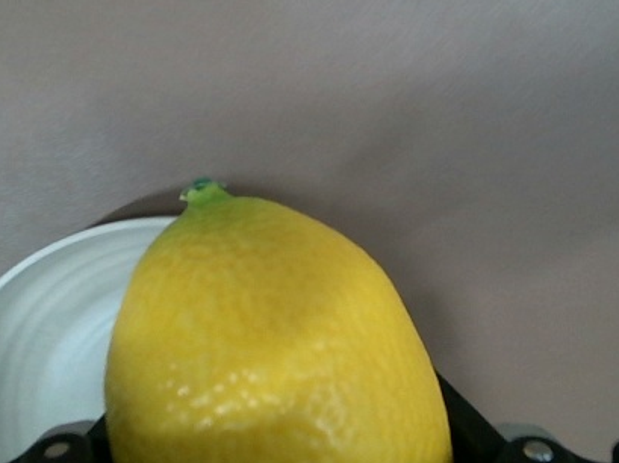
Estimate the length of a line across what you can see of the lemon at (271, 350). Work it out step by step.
Real size ≈ 6.1 cm
Edge pixels: (109, 350), (424, 350)
Apparent size = 424 − 109 = 315 px
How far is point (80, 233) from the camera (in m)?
0.209
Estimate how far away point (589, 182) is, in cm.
22.0
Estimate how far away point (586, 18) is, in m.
0.211
